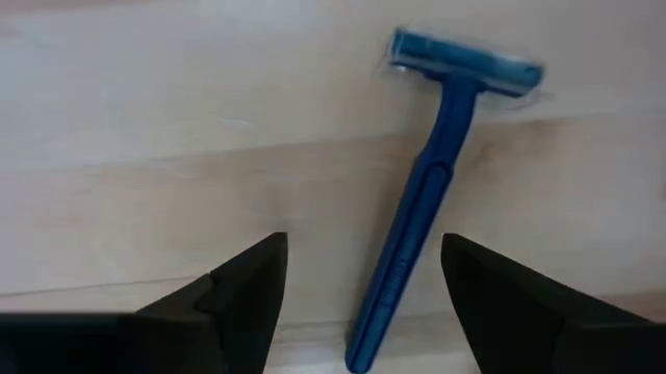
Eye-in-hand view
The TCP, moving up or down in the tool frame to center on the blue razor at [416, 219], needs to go 12 millimeters up.
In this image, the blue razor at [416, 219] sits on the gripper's right.
